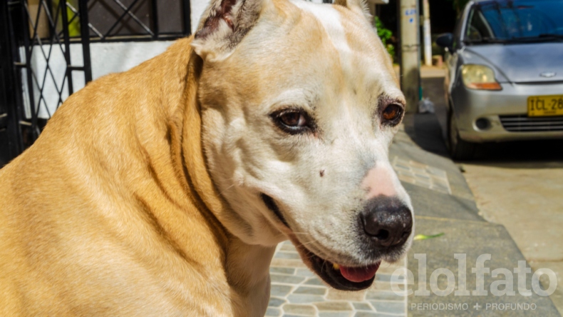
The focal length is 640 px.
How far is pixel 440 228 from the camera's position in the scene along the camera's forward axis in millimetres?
5484

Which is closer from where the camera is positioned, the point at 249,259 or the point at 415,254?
the point at 249,259

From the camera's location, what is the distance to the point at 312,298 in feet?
13.7

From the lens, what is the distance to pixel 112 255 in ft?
7.31

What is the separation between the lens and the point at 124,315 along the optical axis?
2.24 metres

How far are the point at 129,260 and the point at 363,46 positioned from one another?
120cm

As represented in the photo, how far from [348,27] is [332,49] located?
0.22 m

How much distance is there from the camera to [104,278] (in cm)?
220

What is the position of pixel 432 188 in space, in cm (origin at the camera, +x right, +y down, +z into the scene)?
(158, 32, 669)

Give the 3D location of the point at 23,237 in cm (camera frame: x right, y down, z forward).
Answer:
(-93, 28, 230)

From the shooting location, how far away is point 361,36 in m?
2.56

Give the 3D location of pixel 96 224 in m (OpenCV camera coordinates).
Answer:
(-0.66, 0.23, 2.26)

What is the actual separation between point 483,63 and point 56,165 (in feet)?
21.7

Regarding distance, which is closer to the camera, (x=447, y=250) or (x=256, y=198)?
(x=256, y=198)

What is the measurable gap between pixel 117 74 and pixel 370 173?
3.93 feet

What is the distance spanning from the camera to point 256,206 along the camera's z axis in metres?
2.45

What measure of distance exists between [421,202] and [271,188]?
4.04m

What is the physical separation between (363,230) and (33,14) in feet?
18.0

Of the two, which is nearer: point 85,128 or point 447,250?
point 85,128

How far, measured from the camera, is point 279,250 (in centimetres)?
504

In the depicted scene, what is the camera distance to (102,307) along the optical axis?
7.25 ft
